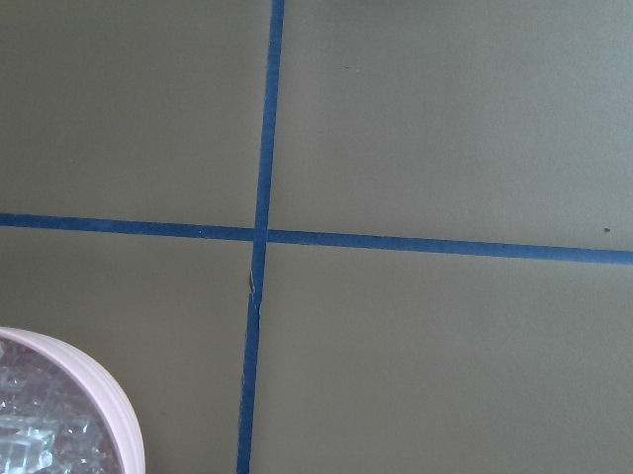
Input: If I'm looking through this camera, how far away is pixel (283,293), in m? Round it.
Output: 0.35 m
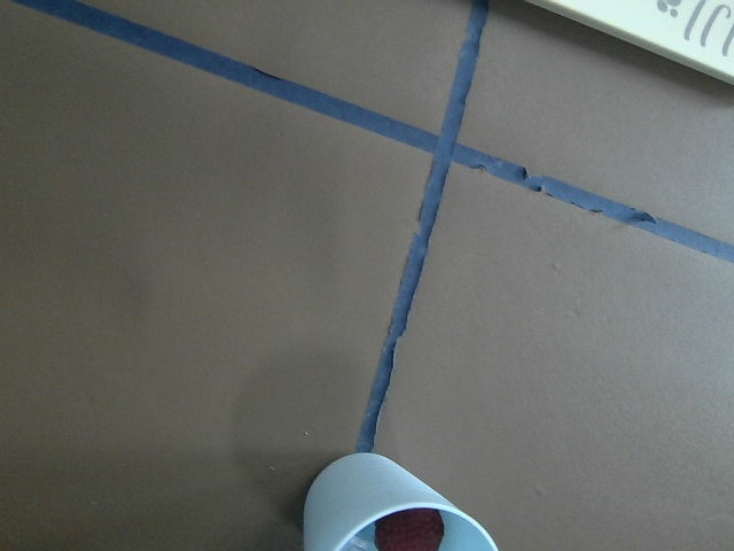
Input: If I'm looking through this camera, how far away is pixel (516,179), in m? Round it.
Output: 0.29 m
